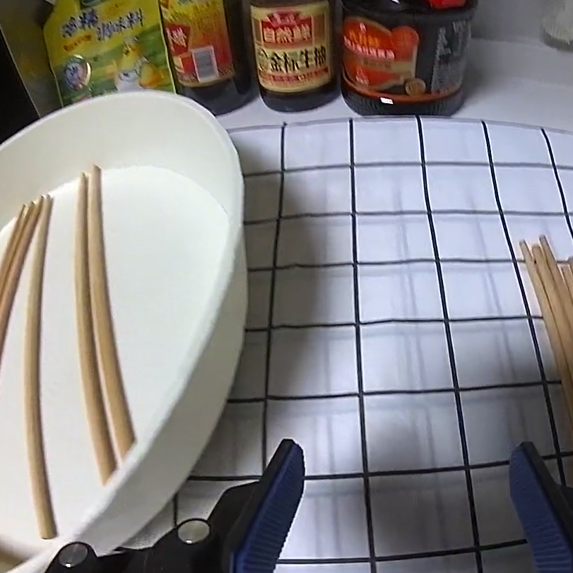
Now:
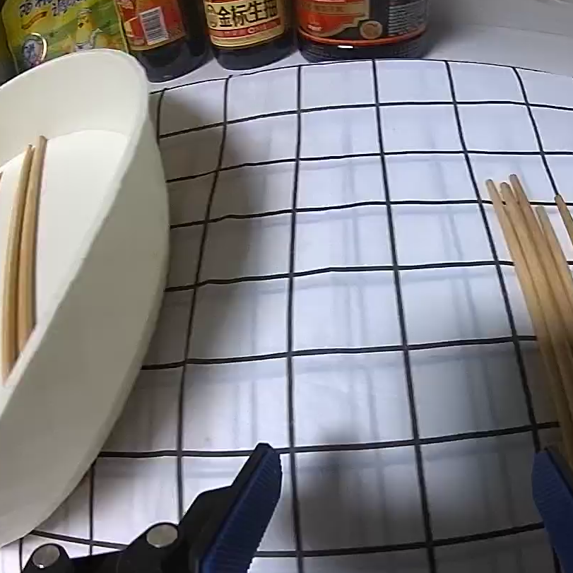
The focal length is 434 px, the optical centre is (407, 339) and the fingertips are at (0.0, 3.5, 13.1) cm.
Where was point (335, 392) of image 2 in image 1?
[401, 427]
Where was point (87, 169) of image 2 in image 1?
[157, 208]
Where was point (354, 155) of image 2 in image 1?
[404, 212]
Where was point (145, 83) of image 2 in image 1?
[223, 133]
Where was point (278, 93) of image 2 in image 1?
[331, 146]
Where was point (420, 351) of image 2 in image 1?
[468, 393]
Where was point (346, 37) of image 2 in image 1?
[391, 92]
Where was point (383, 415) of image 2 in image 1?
[439, 446]
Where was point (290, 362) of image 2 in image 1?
[361, 401]
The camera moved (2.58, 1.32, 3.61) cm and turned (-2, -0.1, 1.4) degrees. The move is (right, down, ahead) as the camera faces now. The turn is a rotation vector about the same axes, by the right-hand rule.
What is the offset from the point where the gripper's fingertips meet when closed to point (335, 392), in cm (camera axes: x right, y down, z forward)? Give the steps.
Match in image 1: (401, 427)
Lens distortion: small
With the camera's turn undone = (401, 427) rotated by (2, 0.1, -1.4) degrees = (404, 411)
Shift in x = 404 - 335 = 69 px
Pixels from centre = 404 - 407 = -3 px
Depth = (focal length * move right - pixels from centre * move ahead) / shift = (434 * 2.58 - (-3) * 3.61) / 69 = (1119.72 - (-10.83)) / 69 = 1130.55 / 69 = 16.4 cm
Right of the camera = (x - centre x) * depth / focal length = (335 - 407) * 16.4 / 434 = -2.7 cm
Down from the camera = (y - centre y) * depth / focal length = (392 - 339) * 16.4 / 434 = 2.0 cm
From the fingertips = (right, down, depth) - fingertips = (-2.7, 2.0, 16.4) - (0.0, 3.5, 13.1) = (-2.7, -1.5, 3.3) cm
Would the fingertips close on that exact spot? no
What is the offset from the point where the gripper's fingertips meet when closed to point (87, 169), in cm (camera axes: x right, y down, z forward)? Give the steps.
Match in image 1: (157, 208)
Lens distortion: too large to triangulate
Depth by eye ≈ 18.3 cm
Right of the camera ≈ -18.2 cm
Down from the camera ≈ -9.7 cm
From the fingertips = (right, down, depth) - fingertips = (-18.2, -9.7, 18.3) - (0.0, 3.5, 13.1) = (-18.2, -13.2, 5.2) cm
Would the fingertips close on that exact spot? no
